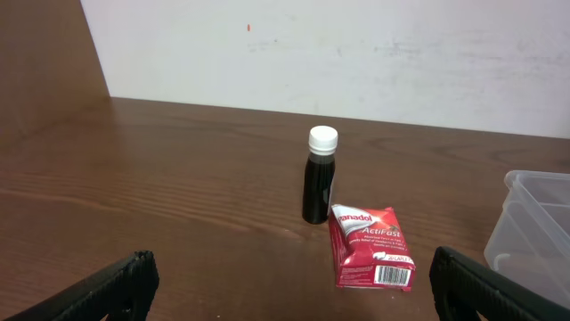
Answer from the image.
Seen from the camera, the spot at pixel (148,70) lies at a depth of 0.640 m.
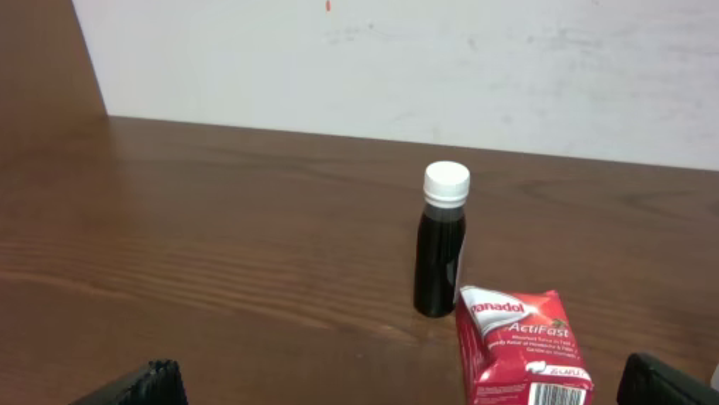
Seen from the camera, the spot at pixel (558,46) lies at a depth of 0.516 m.
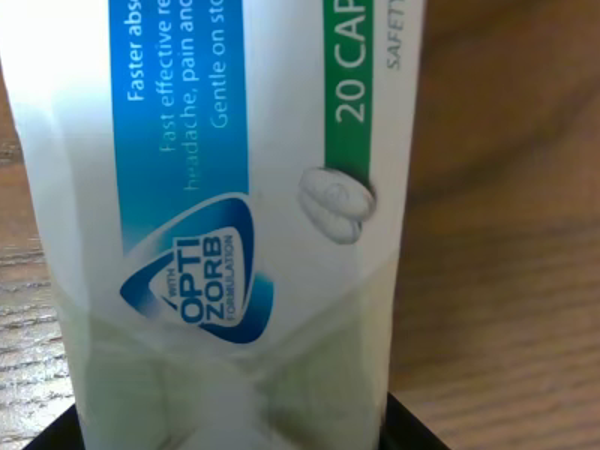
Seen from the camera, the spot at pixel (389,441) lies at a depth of 0.073 m.
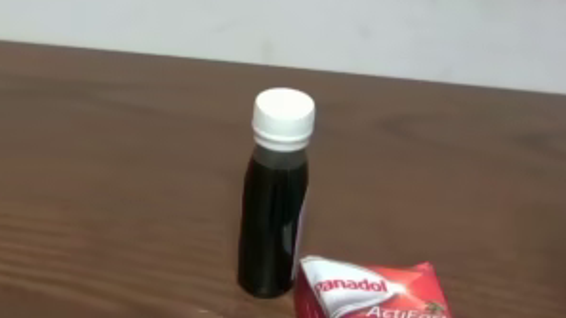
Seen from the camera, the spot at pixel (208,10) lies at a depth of 0.596 m.
